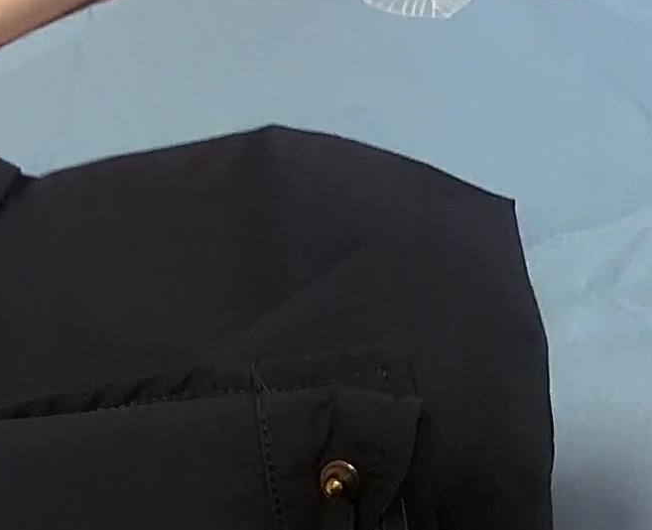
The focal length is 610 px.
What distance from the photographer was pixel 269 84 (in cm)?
26.8

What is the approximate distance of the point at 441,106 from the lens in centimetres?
23.5

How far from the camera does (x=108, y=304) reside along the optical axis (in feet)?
0.582

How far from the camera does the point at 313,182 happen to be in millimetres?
178

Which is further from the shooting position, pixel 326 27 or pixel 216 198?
pixel 326 27

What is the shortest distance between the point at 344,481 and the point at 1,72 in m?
0.373

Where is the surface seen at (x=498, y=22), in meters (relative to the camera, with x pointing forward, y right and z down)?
(0.276, 0.081, -0.121)

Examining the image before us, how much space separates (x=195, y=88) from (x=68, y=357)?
0.514 ft

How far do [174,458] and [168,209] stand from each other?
0.095m

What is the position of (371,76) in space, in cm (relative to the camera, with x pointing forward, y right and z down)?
(25.8, 1.9, -8.2)

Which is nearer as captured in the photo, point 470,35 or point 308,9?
point 470,35

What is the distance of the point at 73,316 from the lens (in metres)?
0.178

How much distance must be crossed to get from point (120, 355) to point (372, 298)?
7.3 cm

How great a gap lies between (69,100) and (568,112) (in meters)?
0.245

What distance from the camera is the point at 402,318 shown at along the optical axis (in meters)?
0.144

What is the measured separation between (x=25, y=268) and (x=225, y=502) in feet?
0.410

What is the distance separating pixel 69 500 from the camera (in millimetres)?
118

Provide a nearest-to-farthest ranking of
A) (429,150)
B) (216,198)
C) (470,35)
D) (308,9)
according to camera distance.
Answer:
(216,198)
(429,150)
(470,35)
(308,9)

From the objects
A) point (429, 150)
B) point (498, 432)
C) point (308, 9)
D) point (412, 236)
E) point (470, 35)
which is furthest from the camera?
point (308, 9)

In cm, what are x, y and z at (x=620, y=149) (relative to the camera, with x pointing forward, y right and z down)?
(20.1, 10.5, -4.5)

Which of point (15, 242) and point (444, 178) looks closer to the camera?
point (444, 178)

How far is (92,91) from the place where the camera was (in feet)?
0.990

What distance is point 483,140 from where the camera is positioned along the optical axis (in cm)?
21.6
